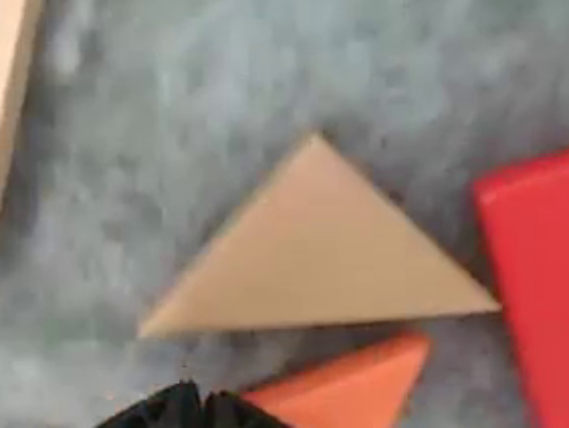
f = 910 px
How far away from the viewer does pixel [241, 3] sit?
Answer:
11.5 centimeters.
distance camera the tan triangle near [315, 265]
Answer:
11.8 centimeters.
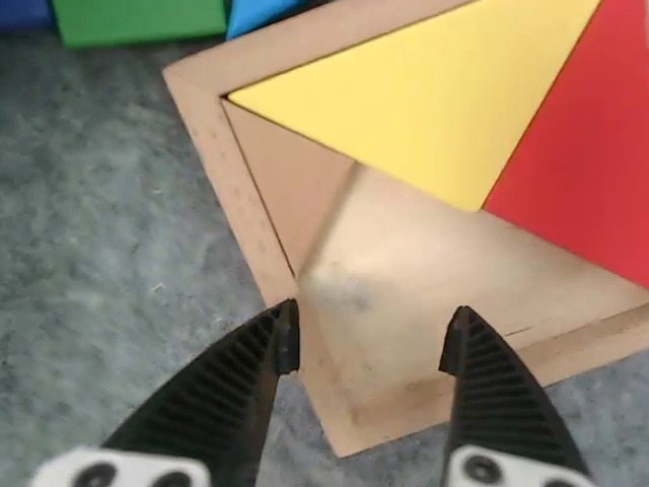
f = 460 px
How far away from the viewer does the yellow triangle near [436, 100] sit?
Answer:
11.8 centimeters.
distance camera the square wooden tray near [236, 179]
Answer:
11.5 centimeters.
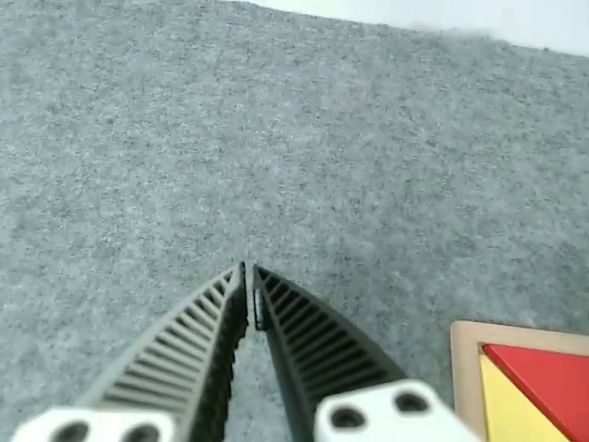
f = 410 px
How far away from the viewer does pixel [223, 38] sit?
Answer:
28.2 centimeters.
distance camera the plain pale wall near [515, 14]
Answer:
28.9 centimeters.
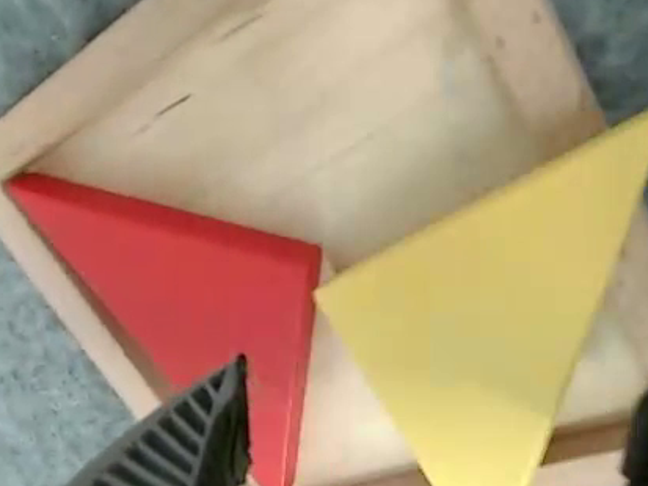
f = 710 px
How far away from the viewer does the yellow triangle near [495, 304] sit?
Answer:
11.5 centimeters.
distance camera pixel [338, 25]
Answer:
12.4 centimeters.
